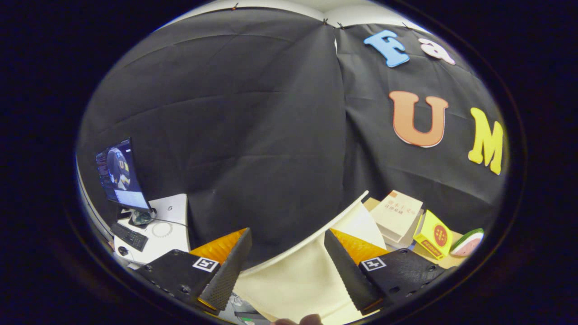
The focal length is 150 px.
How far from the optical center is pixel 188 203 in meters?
0.628

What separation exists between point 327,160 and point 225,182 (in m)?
0.583

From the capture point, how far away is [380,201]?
2.520 ft

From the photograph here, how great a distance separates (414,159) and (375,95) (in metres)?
0.461

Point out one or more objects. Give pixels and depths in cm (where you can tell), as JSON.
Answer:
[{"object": "white desk", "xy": [174, 212], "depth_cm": 50.7}, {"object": "yellow box", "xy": [434, 234]}, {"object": "monitor", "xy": [121, 175]}, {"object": "watermelon-slice toy", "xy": [469, 241]}]

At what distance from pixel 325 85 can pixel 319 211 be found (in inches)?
36.30

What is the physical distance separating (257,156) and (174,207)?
578mm

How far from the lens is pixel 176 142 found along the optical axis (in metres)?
0.507

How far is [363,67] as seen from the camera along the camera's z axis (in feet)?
2.033

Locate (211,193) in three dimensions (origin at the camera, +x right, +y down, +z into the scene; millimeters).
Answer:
(-435, 174, 669)

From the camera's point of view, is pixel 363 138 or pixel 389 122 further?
pixel 363 138

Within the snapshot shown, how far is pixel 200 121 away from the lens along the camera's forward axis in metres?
0.521

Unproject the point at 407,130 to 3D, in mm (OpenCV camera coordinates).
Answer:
(594, -204, 563)

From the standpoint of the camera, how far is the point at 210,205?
68.0cm

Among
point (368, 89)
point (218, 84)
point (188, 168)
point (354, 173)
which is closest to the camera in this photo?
point (218, 84)

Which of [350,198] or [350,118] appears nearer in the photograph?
[350,118]

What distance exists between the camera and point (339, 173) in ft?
2.997

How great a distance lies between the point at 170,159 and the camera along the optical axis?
0.523 meters
